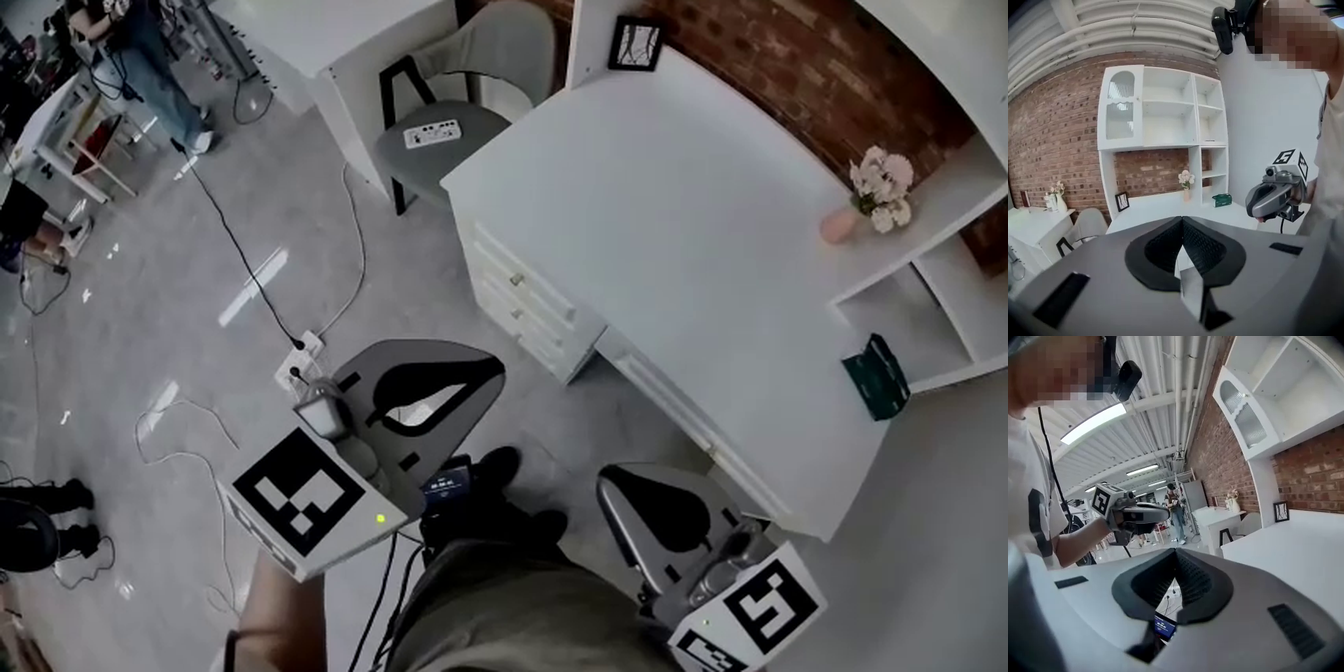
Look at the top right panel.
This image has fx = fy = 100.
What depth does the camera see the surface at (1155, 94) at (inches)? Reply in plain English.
About 32.1 in.
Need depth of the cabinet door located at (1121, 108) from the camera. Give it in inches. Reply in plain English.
Around 21.8 in.
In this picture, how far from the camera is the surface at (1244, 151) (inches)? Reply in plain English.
The depth is 35.8 in.
